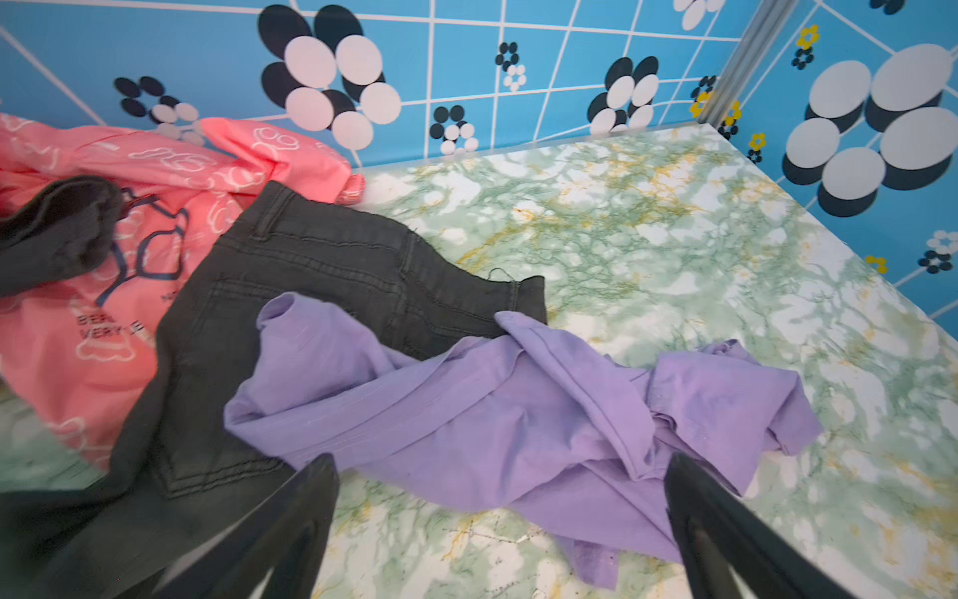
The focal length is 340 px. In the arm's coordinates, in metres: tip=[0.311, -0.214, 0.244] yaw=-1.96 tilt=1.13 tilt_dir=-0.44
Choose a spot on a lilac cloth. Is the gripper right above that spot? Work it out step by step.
Lilac cloth: at (520, 423)
Spot straight below the gripper: (457, 534)
Error right in the image ~ 0.044 m
Error up in the image ~ 0.066 m
Image right, in the arm's axes = (cos(yaw), sin(yaw)) = (cos(-1.96), sin(-1.96)) = (-0.379, -0.925)
Image up, in the arm's axes = (-sin(yaw), cos(yaw)) = (0.925, -0.379)
Move = error right * image right + error up * image up = 0.044 * (-0.379, -0.925) + 0.066 * (0.925, -0.379) = (0.044, -0.066) m
Target = tip + move = (0.311, -0.214) + (0.044, -0.066) = (0.355, -0.280) m
Distance to move = sqrt(0.044**2 + (-0.066)**2) = 0.079 m
Lined up (within 0.02 m)? 0.079 >= 0.02, so no
